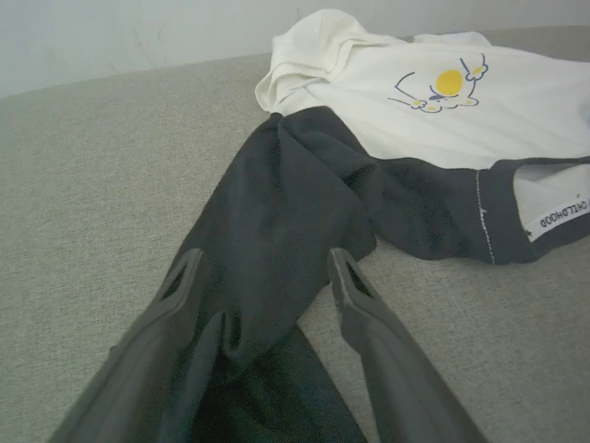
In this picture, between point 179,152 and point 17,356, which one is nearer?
point 17,356

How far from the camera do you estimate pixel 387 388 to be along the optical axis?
0.211ft

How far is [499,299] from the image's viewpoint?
0.589 ft

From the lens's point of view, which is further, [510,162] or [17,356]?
[510,162]

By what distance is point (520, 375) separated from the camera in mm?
164

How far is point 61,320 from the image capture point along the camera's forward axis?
0.16 m

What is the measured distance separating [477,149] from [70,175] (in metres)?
0.32

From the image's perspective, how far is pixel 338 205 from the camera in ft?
0.59

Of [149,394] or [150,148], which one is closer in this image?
[149,394]

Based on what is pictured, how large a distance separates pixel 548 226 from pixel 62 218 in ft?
1.07

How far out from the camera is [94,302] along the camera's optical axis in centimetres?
17.0

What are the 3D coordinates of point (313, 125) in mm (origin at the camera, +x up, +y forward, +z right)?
(67, 213, 13)

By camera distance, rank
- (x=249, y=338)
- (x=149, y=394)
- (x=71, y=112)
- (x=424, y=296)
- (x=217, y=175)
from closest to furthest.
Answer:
(x=149, y=394)
(x=249, y=338)
(x=424, y=296)
(x=217, y=175)
(x=71, y=112)

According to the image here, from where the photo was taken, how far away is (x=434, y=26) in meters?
0.57

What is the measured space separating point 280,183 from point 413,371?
152 millimetres

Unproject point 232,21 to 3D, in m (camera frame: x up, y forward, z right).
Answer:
(0.329, 0.480, -0.104)

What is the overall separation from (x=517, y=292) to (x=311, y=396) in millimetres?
135

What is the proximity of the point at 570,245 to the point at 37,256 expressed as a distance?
34.8 centimetres

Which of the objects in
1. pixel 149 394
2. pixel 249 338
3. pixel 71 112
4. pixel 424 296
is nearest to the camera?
pixel 149 394

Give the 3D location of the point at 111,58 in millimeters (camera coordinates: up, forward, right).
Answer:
(271, 472, -304)

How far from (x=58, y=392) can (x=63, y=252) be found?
0.09m

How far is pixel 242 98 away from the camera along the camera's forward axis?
0.29 meters

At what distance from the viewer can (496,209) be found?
17.2 cm
